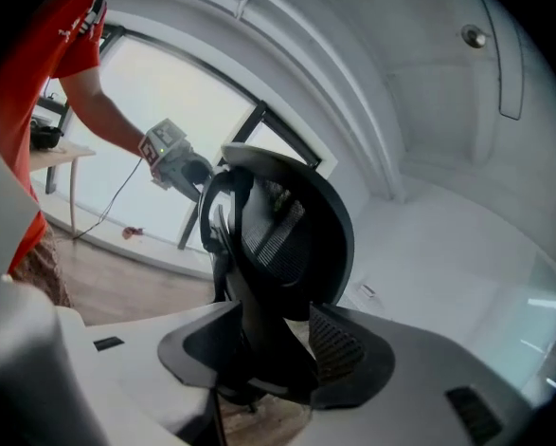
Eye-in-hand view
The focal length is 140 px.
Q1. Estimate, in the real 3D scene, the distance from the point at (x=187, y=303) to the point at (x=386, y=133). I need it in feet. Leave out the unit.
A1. 8.2

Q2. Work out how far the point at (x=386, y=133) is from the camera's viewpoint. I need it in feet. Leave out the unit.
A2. 3.7

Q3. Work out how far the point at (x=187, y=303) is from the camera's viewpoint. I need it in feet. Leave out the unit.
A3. 3.3

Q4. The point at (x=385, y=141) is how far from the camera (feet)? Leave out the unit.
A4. 3.8

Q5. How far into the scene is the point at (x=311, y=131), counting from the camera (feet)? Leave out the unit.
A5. 4.5

